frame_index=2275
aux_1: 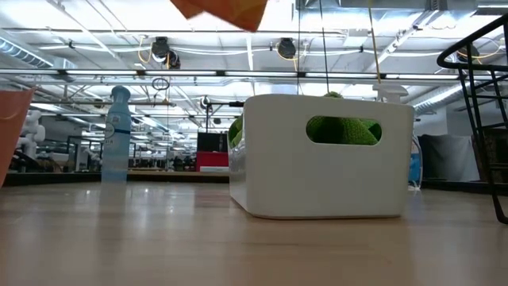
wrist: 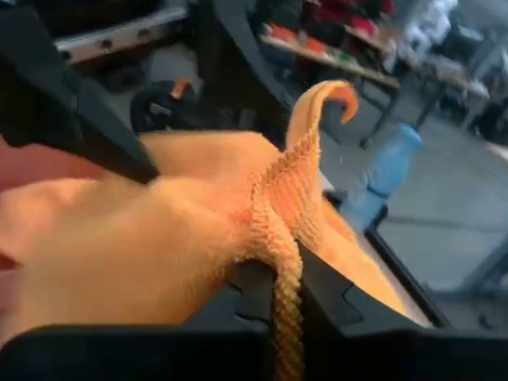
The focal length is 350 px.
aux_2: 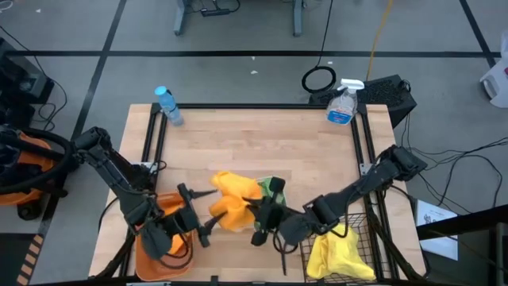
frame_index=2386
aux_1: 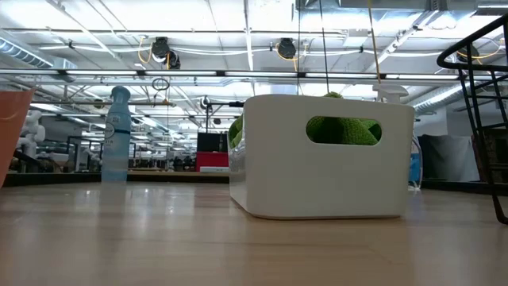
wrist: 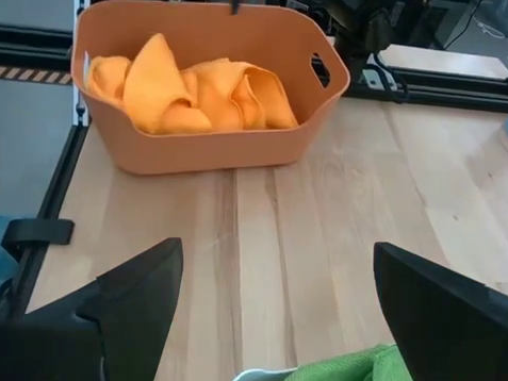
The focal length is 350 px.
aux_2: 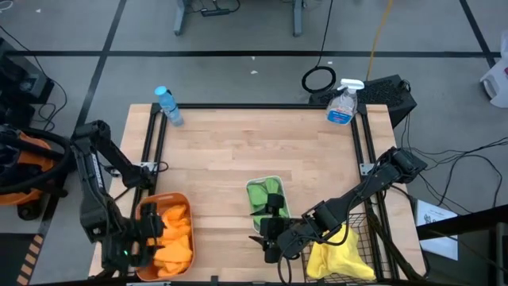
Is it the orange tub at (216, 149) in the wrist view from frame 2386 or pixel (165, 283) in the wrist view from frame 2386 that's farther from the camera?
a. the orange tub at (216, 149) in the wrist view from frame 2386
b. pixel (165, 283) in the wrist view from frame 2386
a
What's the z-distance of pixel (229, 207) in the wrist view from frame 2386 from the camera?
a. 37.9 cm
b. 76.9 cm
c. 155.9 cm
a
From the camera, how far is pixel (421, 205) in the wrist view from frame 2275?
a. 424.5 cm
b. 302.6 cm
b
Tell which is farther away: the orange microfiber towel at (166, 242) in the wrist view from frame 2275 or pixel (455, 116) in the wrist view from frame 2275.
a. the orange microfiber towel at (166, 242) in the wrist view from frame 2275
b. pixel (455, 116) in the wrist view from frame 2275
b
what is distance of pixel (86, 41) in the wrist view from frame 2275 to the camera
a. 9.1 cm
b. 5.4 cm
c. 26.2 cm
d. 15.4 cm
d
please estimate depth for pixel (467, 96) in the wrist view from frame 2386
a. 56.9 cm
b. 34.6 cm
a
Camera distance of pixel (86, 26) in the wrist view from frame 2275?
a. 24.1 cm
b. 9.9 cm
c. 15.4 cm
c
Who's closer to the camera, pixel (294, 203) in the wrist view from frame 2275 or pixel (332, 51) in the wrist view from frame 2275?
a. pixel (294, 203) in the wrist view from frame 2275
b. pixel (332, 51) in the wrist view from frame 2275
a
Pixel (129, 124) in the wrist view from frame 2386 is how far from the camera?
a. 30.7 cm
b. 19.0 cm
a
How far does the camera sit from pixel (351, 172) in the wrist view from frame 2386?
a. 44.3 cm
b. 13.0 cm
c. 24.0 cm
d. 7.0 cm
a
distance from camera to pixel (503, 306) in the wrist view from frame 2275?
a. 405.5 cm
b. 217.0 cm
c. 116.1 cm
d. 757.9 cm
b
